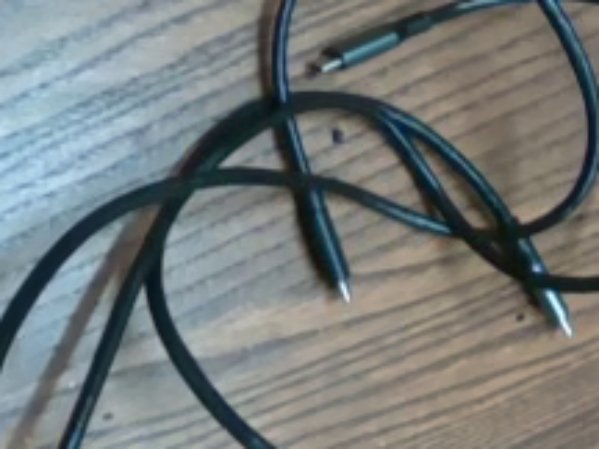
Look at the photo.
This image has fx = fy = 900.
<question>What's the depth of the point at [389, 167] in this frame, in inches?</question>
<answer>roughly 11.8 inches</answer>
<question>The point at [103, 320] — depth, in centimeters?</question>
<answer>roughly 25.5 centimeters</answer>
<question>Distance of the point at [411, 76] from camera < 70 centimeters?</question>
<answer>yep</answer>
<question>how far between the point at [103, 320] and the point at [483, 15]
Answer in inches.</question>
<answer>roughly 6.5 inches</answer>
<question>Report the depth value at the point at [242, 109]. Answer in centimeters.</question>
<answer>roughly 27.8 centimeters</answer>
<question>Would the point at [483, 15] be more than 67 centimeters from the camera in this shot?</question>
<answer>nope</answer>
